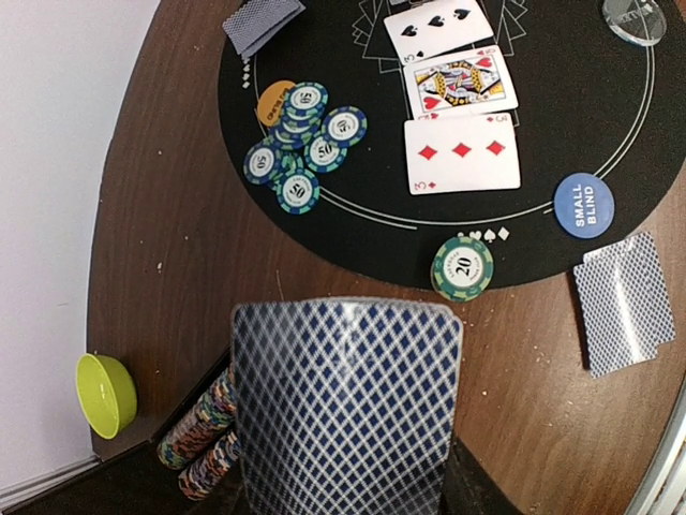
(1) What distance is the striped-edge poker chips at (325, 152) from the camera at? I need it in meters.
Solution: 0.295
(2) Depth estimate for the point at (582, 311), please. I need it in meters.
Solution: 0.229
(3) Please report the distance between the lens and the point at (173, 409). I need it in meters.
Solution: 0.371
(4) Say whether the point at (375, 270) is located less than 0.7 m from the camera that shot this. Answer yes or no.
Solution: yes
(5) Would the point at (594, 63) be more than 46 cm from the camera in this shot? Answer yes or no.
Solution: no
